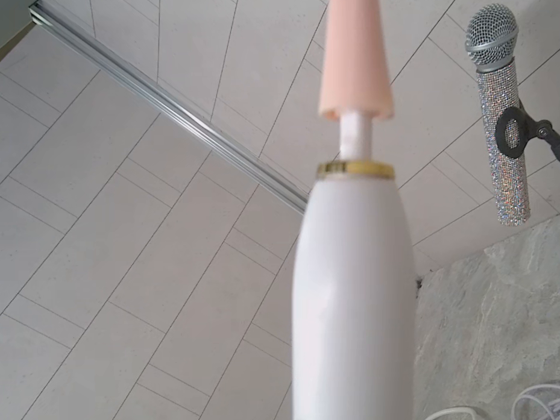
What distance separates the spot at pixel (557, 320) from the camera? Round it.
46 cm.
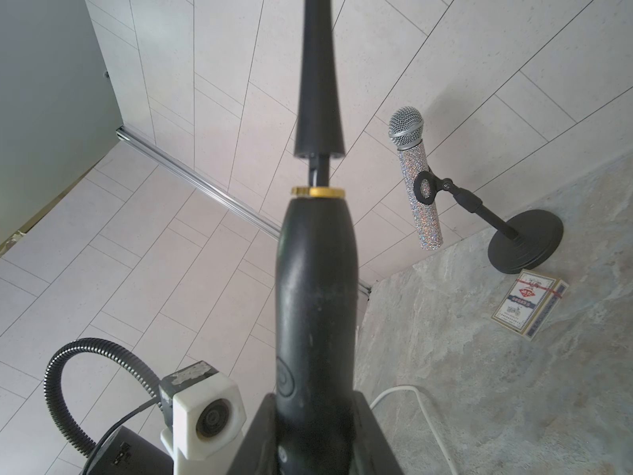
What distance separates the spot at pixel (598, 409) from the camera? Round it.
28 cm.
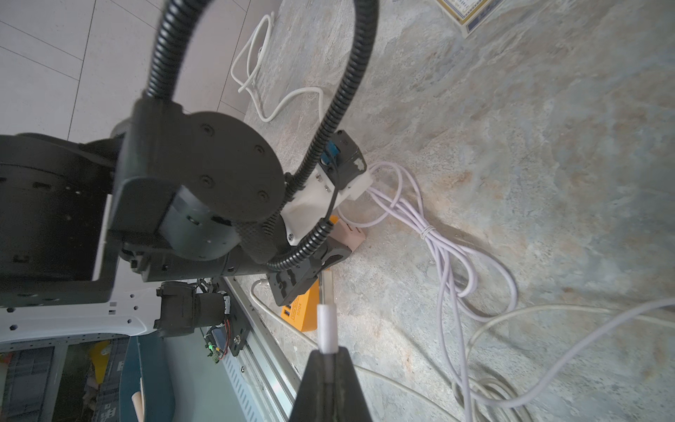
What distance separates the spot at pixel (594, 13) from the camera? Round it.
19 cm.
